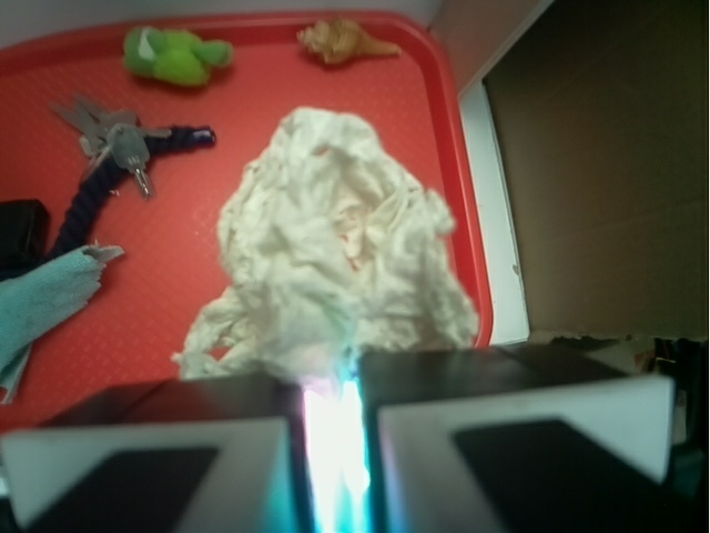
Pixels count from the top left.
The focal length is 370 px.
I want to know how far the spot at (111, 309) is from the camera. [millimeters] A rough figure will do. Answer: Around 269 millimeters
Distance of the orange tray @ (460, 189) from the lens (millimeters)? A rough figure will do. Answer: Around 307 millimeters
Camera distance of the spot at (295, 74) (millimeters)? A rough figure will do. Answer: Around 304 millimeters
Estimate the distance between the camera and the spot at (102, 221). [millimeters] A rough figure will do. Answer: Around 272 millimeters
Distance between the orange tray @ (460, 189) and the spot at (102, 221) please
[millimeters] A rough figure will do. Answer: Around 288 millimeters
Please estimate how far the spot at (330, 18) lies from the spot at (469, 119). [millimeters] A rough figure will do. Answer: Around 154 millimeters
